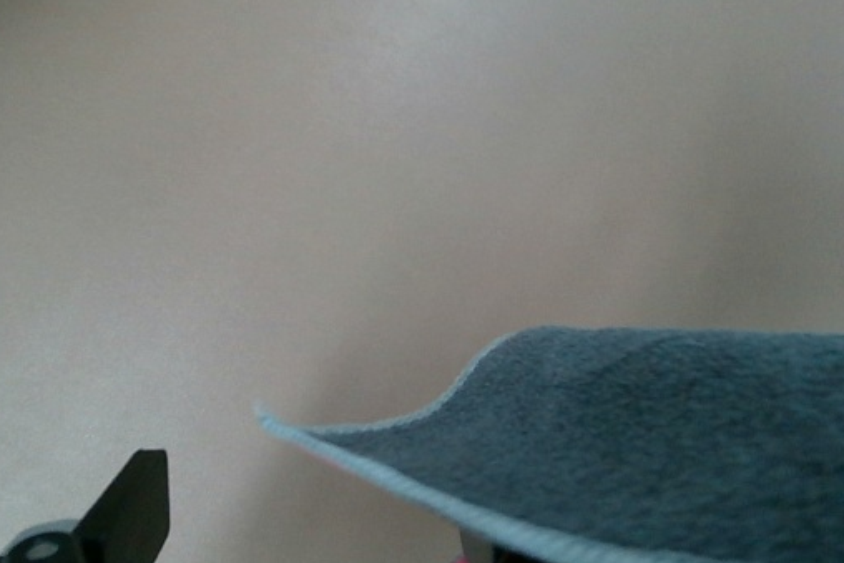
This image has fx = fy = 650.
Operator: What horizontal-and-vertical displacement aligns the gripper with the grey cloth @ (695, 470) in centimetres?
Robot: 8.6 cm right, 1.1 cm up
